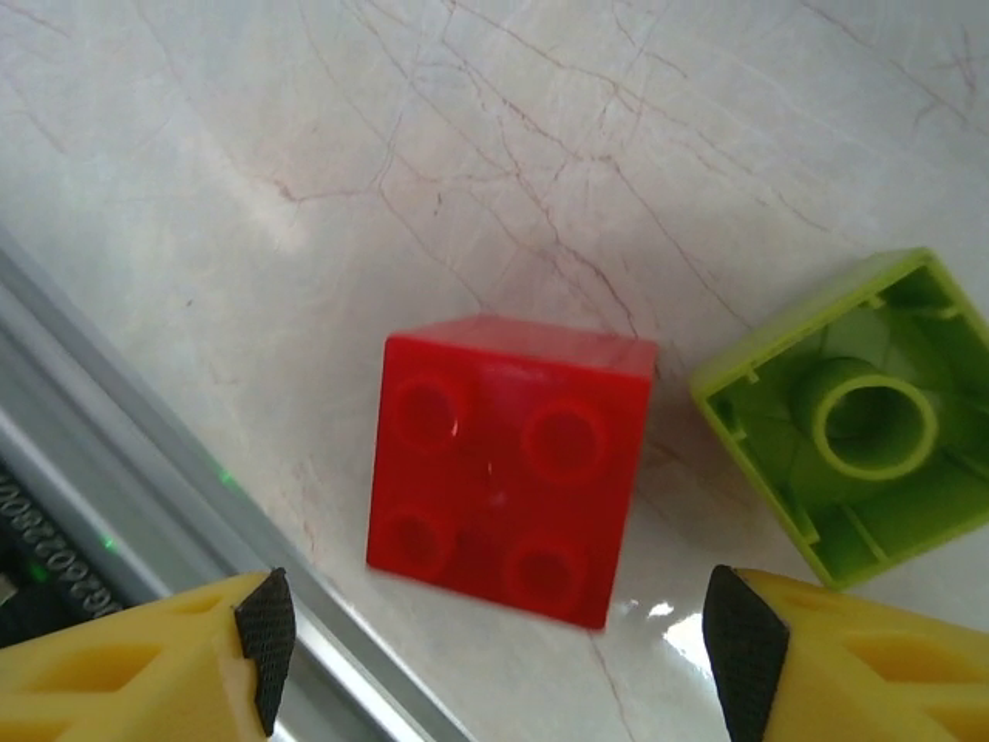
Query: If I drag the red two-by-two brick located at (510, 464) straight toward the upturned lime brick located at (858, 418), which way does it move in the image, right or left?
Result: right
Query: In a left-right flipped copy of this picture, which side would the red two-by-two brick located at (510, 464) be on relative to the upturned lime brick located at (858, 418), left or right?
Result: right
